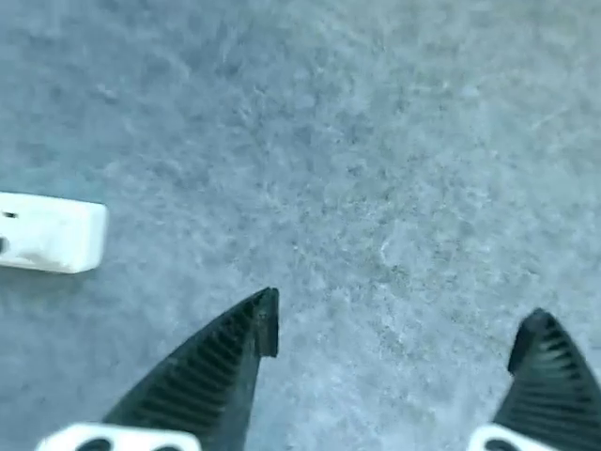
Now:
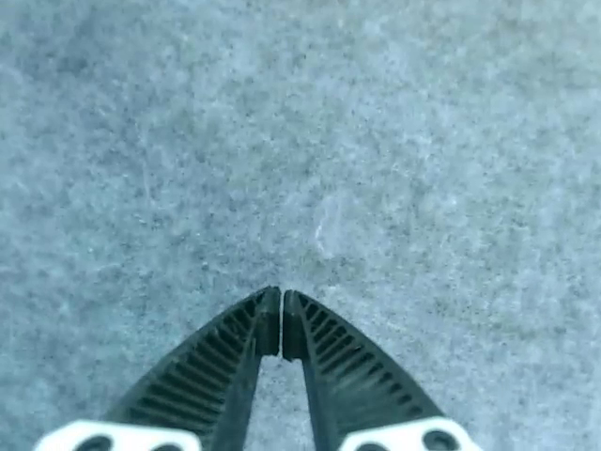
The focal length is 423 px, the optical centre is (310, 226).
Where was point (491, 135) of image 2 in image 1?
[535, 200]
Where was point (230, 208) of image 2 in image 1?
[322, 210]
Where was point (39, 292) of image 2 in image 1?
[180, 241]
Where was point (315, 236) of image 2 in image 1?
[381, 248]
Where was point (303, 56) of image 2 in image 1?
[407, 102]
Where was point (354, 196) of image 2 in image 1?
[416, 224]
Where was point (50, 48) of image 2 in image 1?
[212, 50]
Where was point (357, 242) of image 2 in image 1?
[408, 258]
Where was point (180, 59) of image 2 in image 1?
[312, 86]
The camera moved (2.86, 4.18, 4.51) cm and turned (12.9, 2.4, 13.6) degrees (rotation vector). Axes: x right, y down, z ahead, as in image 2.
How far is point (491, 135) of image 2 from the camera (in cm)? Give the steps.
In image 1: (535, 200)
Lens distortion: small
With the camera's turn undone = (535, 200) rotated by (-12.9, -2.4, -13.6) degrees = (511, 245)
Disparity in y = 245 − 135 = 110 px
Pixels from centre = 245 − 226 = 19 px
Depth = (focal length × move down − pixels from centre × move ahead) / disparity = (423 × 4.18 − 19 × 4.51) / 110 = (1768.14 − 85.69) / 110 = 1682.45 / 110 = 15.3 cm
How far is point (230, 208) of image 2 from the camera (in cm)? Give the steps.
In image 1: (322, 210)
Lens distortion: small
With the camera's turn undone = (322, 210) rotated by (-12.9, -2.4, -13.6) degrees = (312, 305)
Disparity in y = 305 − 208 = 97 px
Pixels from centre = 305 − 226 = 79 px
Depth = (focal length × move down − pixels from centre × move ahead) / disparity = (423 × 4.18 − 79 × 4.51) / 97 = (1768.14 − 356.29) / 97 = 1411.85 / 97 = 14.6 cm
